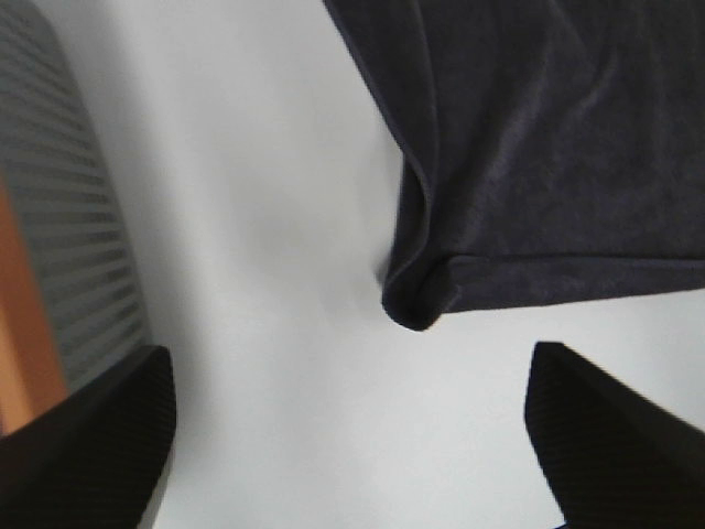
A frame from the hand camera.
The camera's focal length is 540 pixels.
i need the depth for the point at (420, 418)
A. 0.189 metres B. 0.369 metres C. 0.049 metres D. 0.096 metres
B.
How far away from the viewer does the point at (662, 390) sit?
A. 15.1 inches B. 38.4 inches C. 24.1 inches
A.
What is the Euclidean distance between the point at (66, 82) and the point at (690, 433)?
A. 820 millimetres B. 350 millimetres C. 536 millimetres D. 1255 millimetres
B.
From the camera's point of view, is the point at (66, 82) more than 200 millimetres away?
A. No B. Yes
B.
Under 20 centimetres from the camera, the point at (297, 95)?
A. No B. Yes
A.
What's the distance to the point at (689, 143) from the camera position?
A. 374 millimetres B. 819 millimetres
A.
